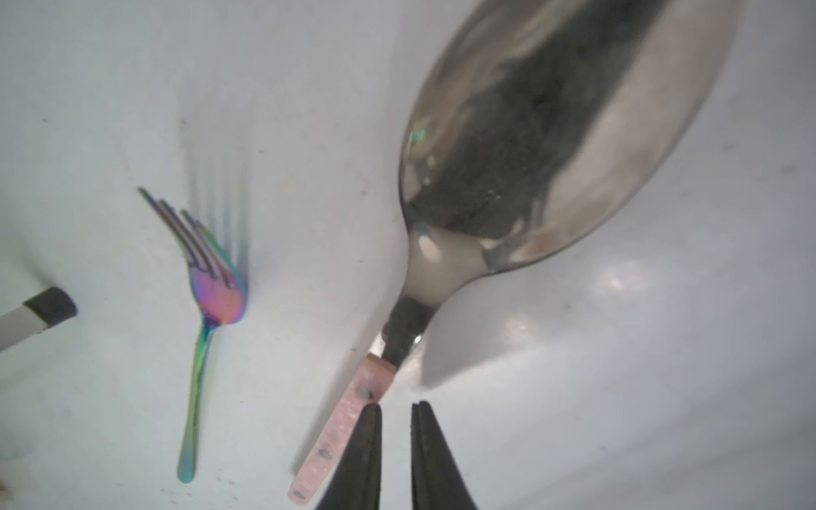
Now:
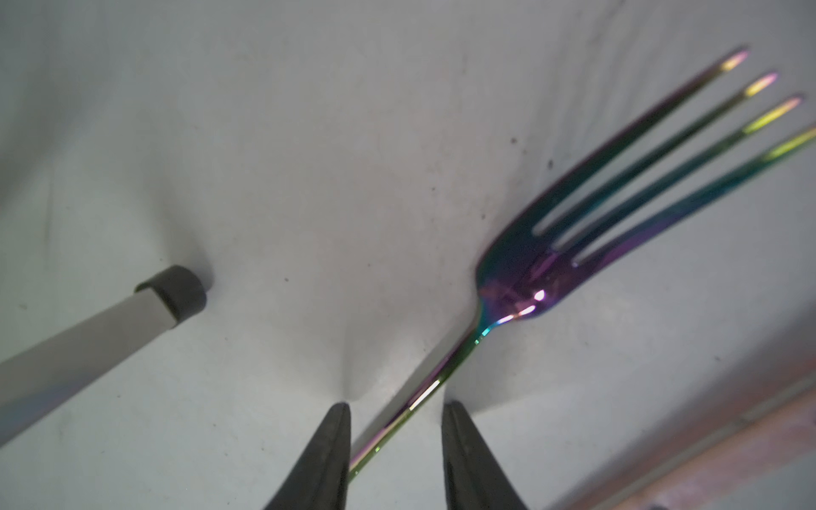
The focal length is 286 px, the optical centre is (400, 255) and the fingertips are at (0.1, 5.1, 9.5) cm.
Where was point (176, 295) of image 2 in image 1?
[45, 307]
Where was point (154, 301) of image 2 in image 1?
[27, 313]
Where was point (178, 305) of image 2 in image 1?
[47, 314]
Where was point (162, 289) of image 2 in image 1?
[33, 304]
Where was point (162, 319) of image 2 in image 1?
[33, 325]
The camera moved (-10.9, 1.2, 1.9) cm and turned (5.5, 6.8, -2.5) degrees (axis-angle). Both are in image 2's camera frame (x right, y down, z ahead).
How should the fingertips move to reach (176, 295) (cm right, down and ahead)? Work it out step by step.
Same point in image 1: (45, 307)
Lens distortion: small
With the camera's turn undone = (45, 307) rotated by (-5.5, -6.8, 2.5) degrees = (-70, 329)
Parallax in x = -70 - 176 = -246 px
Pixels from centre = -70 - 400 = -470 px
Depth = (focal length · move right - pixels from centre · move ahead) / parallax = (286 · (-10.9) - (-470) · 1.9) / (-246) = (-3117.4 - (-893)) / (-246) = -2224.4 / (-246) = 9.0 cm
Right of the camera = (x - centre x) · depth / focal length = (176 - 400) · 9.0 / 286 = -7.0 cm
Down from the camera = (y - centre y) · depth / focal length = (295 - 255) · 9.0 / 286 = 1.3 cm
From the fingertips = (right, down, depth) - fingertips = (-7.0, 1.3, 9.0) - (0.1, 5.1, 9.5) = (-7.1, -3.8, -0.5) cm
Would the fingertips close on that exact spot? no
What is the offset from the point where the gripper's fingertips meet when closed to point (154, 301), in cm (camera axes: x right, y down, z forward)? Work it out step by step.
Same point in image 1: (27, 313)
Lens distortion: small
With the camera's turn undone = (27, 313) rotated by (-5.5, -6.8, 2.5) degrees = (-98, 336)
Parallax in x = -98 - 154 = -252 px
Pixels from centre = -98 - 400 = -498 px
Depth = (focal length · move right - pixels from centre · move ahead) / parallax = (286 · (-10.9) - (-498) · 1.9) / (-252) = (-3117.4 - (-946.2)) / (-252) = -2171.2 / (-252) = 8.6 cm
Right of the camera = (x - centre x) · depth / focal length = (154 - 400) · 8.6 / 286 = -7.4 cm
Down from the camera = (y - centre y) · depth / focal length = (301 - 255) · 8.6 / 286 = 1.4 cm
From the fingertips = (right, down, depth) - fingertips = (-7.4, 1.4, 8.6) - (0.1, 5.1, 9.5) = (-7.5, -3.7, -0.9) cm
Would the fingertips close on that exact spot? no
